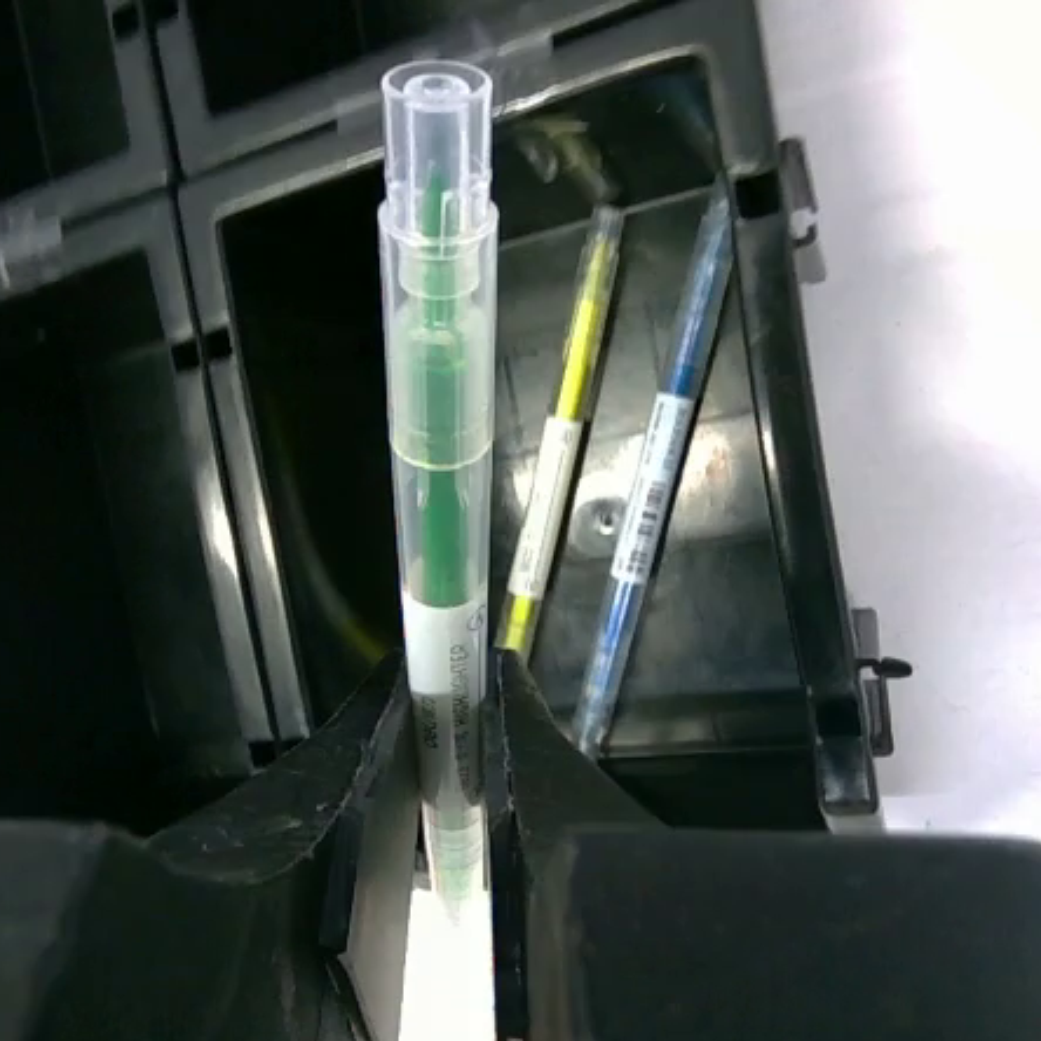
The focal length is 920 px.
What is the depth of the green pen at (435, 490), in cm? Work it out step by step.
Real span ≈ 1.1 cm
Opposite edges: (395, 490), (491, 490)
Span in pixels = 491 − 395 = 96 px
Depth = focal length × real span / span in pixels = 920 × 1.1 / 96 = 10.5 cm
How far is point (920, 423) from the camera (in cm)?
21.6
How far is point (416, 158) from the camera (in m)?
0.08
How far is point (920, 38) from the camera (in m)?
0.20
